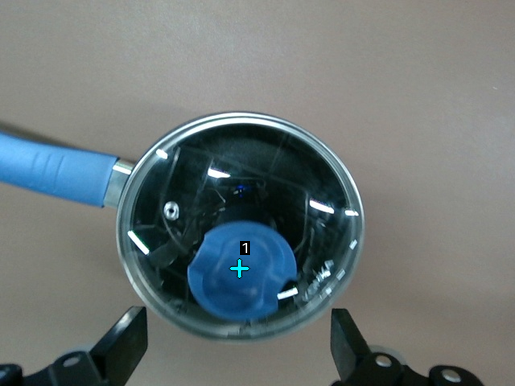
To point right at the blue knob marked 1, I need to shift 0.0 in to the left and 0.9 in up.
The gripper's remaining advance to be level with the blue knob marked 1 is 0.4 in.
